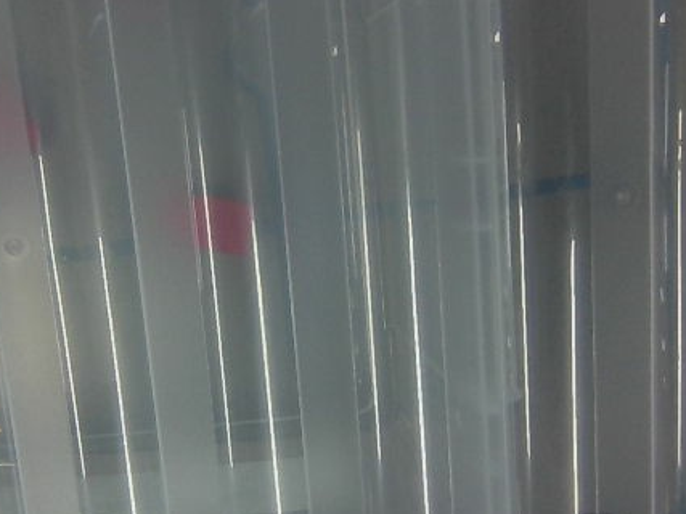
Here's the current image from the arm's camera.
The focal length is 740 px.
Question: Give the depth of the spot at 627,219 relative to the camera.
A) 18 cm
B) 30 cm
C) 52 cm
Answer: B

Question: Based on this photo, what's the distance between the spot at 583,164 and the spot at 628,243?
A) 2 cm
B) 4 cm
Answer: B

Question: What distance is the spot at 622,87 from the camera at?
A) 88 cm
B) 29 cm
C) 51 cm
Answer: B

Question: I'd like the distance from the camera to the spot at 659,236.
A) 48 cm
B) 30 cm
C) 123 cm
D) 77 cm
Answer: B

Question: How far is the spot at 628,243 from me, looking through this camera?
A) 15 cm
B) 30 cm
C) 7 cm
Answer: B

